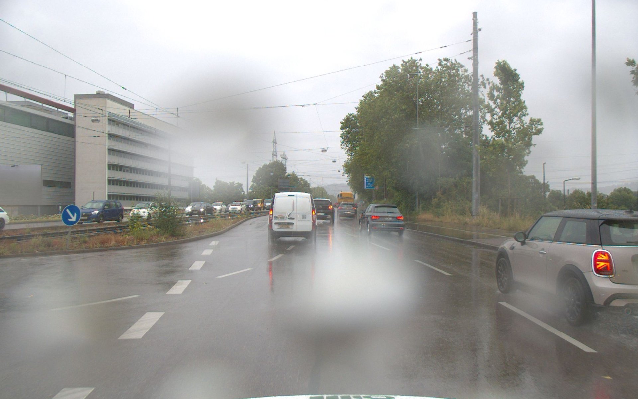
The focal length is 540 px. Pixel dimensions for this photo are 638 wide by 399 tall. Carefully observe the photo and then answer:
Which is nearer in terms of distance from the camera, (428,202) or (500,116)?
(500,116)

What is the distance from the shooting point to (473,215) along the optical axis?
32.8 m

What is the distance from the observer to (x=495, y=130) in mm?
29751

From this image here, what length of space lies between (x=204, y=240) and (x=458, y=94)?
34.1m

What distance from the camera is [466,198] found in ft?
118

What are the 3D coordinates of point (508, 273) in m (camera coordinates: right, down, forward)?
(3.08, 1.23, 8.97)

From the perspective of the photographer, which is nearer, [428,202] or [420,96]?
[428,202]

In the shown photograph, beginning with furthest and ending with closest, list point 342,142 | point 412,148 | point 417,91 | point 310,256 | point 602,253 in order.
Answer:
point 342,142 > point 417,91 > point 412,148 > point 310,256 > point 602,253

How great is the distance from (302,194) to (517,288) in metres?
10.8

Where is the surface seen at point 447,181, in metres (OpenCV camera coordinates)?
(10.10, -1.20, 43.96)

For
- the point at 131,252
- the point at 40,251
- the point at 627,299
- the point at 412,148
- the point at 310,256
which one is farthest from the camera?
the point at 412,148

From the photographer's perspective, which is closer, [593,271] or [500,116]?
[593,271]

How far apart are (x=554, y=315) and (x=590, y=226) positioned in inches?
58.2

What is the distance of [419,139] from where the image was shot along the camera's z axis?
142ft

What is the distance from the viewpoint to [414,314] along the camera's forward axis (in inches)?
294

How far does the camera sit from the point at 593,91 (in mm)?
19945

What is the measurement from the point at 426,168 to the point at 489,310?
36.7 m

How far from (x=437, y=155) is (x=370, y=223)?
2053cm

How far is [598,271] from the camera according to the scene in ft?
20.7

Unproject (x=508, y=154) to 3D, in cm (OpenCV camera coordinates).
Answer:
(992, -215, 2894)

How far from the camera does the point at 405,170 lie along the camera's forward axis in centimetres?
5100

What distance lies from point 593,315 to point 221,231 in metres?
18.1

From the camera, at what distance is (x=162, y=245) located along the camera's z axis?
17.3m
